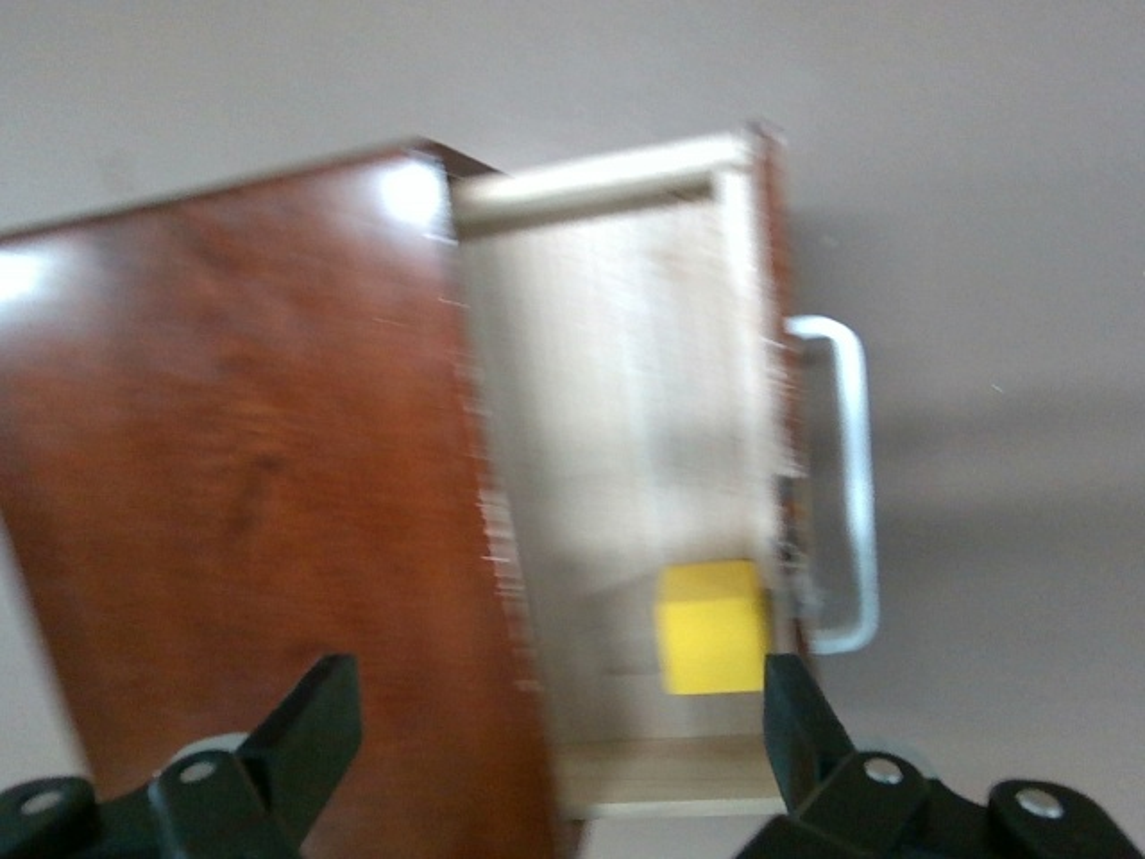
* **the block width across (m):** 0.047
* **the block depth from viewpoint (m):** 0.298
